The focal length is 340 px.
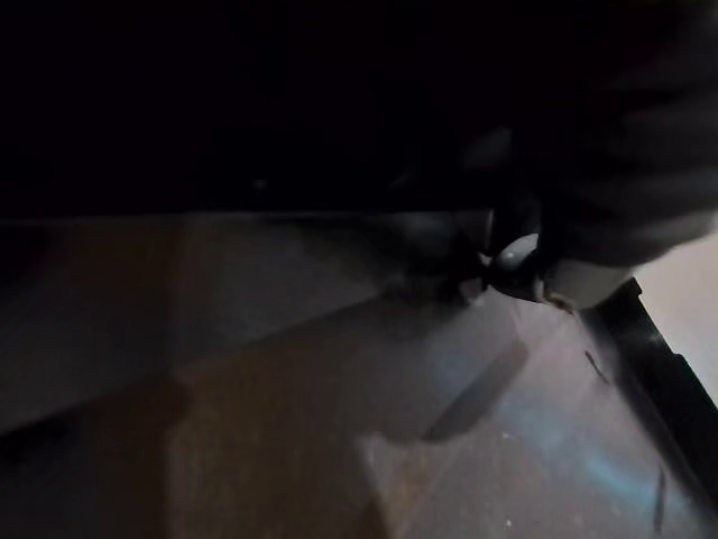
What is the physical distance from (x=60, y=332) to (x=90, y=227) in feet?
0.142

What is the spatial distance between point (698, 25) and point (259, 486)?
7.22 inches

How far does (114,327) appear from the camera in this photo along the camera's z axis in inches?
4.87

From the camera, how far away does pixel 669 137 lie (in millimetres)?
65

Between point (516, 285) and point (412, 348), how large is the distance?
0.212ft

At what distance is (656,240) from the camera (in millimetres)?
64

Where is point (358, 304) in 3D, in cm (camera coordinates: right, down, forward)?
(-0.3, 0.8, 10.7)

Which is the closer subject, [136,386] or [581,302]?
[581,302]

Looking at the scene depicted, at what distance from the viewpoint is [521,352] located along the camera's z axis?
0.514ft

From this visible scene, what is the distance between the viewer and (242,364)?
0.138 meters

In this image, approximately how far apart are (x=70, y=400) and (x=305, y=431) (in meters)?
0.077

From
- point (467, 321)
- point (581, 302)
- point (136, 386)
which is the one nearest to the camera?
point (581, 302)

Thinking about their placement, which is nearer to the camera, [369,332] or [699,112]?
[699,112]

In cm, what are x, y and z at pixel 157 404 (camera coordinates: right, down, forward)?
(-7.4, 4.3, 11.9)

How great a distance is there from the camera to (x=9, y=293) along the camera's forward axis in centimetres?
11.1

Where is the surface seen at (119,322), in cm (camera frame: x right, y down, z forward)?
(-9.1, 1.5, 12.5)

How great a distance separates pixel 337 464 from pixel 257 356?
5.6 centimetres

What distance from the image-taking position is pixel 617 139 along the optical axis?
0.059 metres

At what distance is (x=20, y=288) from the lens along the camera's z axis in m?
0.114

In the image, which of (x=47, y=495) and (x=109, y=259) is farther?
(x=109, y=259)

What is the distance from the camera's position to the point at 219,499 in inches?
4.58

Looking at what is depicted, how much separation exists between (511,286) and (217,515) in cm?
13.2

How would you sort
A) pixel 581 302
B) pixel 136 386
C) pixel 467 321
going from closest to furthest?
pixel 581 302, pixel 136 386, pixel 467 321
